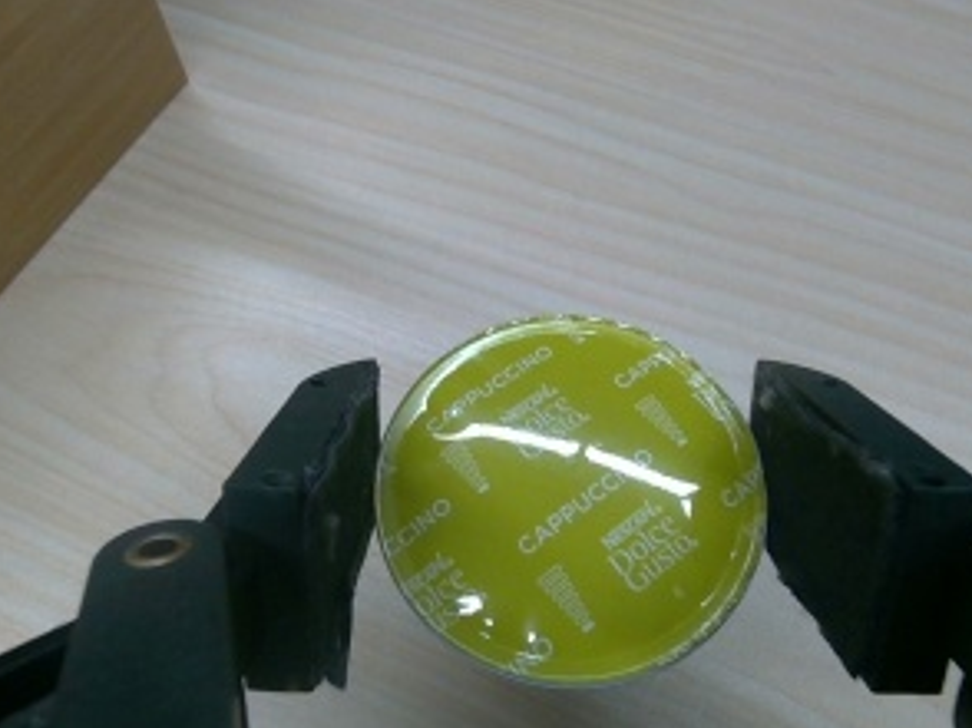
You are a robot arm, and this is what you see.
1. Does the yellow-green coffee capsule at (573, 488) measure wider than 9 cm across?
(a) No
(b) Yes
a
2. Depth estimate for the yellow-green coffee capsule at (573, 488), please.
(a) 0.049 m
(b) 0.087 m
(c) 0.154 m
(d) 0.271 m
b
